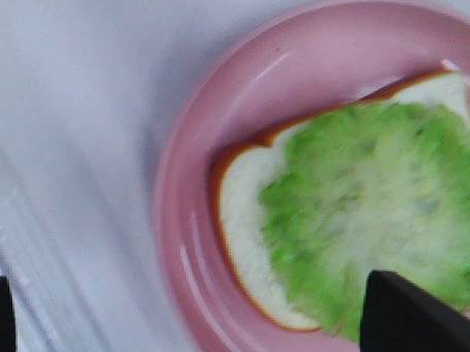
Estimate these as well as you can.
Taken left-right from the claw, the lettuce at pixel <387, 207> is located 9 cm to the right.
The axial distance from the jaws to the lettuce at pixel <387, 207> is 11 cm.
